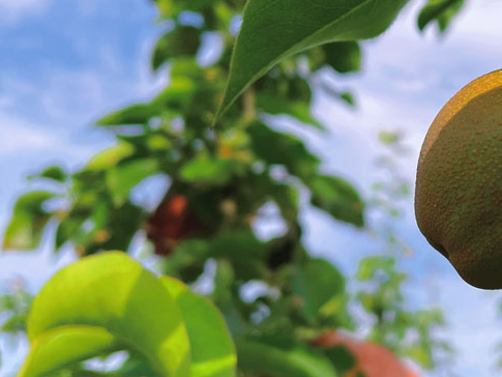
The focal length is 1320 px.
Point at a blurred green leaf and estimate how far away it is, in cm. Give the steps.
Location: (120, 317)
Endpoints: (56, 273), (190, 369)
Apparent span = sqrt((190 - 56)**2 + (369 - 273)**2) = 165 px
Actual span ~ 4.5 cm
Distance = focal length * actual span / apparent span = 1320 * 4.5 / 165 = 36.0 cm
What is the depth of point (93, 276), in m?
0.357
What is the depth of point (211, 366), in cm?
38.6
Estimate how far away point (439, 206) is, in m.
0.282
